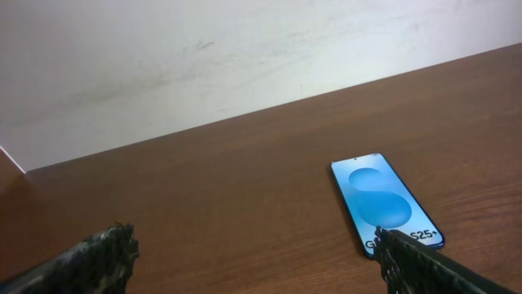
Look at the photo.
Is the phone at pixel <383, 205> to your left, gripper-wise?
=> no
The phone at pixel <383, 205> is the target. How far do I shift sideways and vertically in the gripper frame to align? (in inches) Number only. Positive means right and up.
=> (5.5, -4.7)
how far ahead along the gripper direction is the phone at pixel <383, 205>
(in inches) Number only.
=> 6.8
